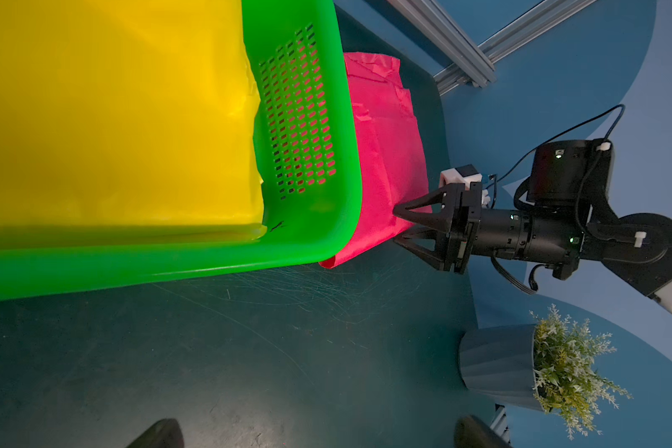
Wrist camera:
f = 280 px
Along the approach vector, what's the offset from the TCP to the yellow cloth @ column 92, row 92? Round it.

Around 10 centimeters to go.

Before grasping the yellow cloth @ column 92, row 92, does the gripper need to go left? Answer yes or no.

yes

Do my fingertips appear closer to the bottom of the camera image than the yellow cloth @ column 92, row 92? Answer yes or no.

Yes.

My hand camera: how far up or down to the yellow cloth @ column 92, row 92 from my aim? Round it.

Jog 9 centimeters up.

